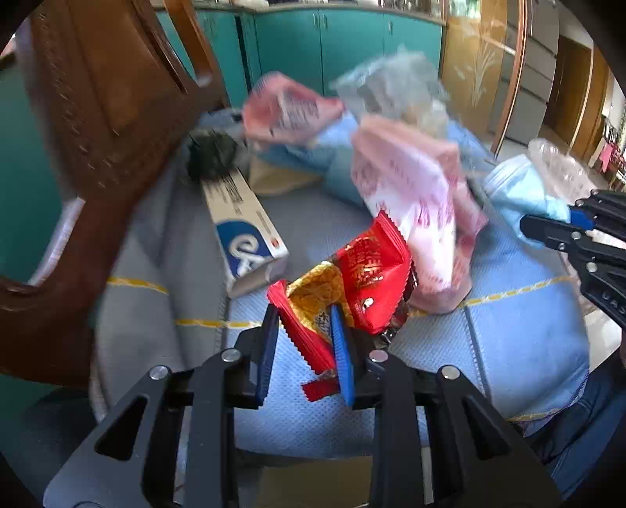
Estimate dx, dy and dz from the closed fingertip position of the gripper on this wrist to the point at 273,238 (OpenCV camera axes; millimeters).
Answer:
(-17, -42, 5)

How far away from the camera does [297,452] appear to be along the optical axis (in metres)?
0.081

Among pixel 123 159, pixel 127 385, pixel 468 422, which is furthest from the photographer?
pixel 123 159

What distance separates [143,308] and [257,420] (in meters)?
0.084

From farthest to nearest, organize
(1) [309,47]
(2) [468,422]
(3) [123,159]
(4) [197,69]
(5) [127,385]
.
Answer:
(1) [309,47], (4) [197,69], (3) [123,159], (5) [127,385], (2) [468,422]

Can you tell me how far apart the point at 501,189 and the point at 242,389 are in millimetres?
177

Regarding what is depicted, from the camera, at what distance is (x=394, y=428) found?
0.043 meters

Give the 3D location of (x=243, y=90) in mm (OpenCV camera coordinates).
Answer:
(-333, -878, 1068)

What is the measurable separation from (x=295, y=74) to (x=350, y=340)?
1750 millimetres

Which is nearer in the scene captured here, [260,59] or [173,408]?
[173,408]

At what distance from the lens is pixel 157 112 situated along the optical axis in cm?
14.6

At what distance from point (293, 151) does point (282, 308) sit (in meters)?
0.123

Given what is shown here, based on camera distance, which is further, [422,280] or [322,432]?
[422,280]

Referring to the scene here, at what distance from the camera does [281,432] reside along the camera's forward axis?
0.288ft

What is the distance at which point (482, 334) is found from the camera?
110mm

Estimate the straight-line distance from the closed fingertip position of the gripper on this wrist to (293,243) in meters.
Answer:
0.050

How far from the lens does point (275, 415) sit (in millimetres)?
93

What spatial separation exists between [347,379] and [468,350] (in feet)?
0.302

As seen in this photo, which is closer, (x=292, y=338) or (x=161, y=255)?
(x=292, y=338)

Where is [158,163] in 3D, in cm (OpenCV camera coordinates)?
(-11.6, -7.0, 15.7)

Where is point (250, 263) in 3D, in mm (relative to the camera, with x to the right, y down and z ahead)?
(-29, 6, 126)

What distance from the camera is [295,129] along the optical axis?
154 mm

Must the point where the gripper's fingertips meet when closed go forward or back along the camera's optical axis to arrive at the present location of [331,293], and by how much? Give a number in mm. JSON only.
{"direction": "back", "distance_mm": 27}

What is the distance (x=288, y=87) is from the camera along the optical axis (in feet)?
0.459

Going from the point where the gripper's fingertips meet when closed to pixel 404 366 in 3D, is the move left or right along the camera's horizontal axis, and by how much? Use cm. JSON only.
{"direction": "right", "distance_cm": 3.3}

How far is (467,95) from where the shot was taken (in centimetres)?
94.5

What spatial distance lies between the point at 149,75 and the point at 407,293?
24.7cm
